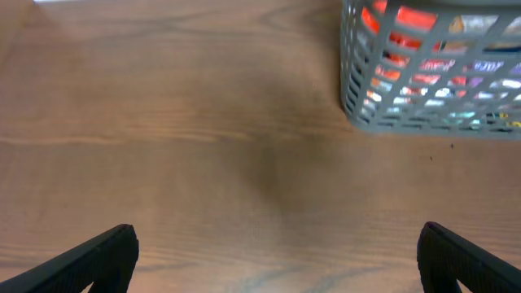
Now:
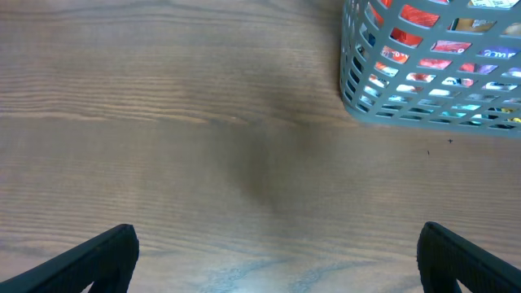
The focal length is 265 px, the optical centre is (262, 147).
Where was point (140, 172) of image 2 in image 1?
[157, 189]
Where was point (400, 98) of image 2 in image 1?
[398, 110]
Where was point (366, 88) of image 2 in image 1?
[365, 101]
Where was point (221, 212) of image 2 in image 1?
[234, 224]
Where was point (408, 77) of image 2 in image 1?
[402, 91]
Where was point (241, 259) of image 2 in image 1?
[255, 269]
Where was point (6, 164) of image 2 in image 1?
[35, 188]
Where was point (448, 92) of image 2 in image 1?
[442, 102]
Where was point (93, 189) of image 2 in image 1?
[114, 207]
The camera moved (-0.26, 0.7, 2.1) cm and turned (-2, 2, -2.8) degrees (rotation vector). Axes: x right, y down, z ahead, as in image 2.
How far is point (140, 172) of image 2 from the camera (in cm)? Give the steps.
In image 1: (157, 189)
Lens distortion: small
With the camera's turn undone = (157, 189) rotated by (2, -2, 2.8) degrees = (145, 175)
Parallax in x = 145 − 140 = 5 px, too small to triangulate
Estimated depth ≈ 37.6 cm
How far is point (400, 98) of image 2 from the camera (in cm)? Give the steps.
In image 1: (398, 110)
Lens distortion: small
With the camera's turn undone = (398, 110) rotated by (2, -2, 2.8) degrees = (389, 108)
Parallax in x = 389 − 400 = -11 px
Pixels from centre = 389 − 262 = 127 px
Depth = (focal length × move right − pixels from centre × move ahead) ÷ parallax = (265 × (-0.26) − 127 × 2.1) ÷ (-11) = (-68.9 − 266.7) ÷ (-11) = -335.6 ÷ (-11) = 30.5 cm
